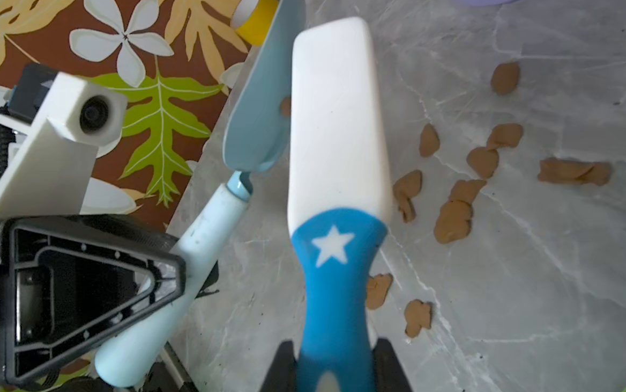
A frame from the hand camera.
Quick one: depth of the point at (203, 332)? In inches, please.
18.8 in
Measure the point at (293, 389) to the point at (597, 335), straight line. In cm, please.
21.6 cm
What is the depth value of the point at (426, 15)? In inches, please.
15.0 in
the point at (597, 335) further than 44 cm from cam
nope
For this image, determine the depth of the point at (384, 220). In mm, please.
108 mm
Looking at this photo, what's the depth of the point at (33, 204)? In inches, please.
8.0 in
